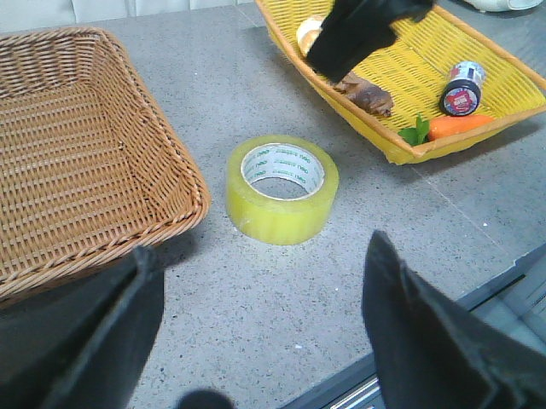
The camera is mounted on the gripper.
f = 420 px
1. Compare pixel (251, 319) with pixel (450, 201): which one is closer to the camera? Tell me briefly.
Pixel (251, 319) is closer.
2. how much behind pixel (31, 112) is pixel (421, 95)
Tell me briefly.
Something like 0.130 meters.
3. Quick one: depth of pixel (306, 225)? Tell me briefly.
Somewhere near 0.389 meters.
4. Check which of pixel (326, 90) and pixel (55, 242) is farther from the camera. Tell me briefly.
I think pixel (326, 90).
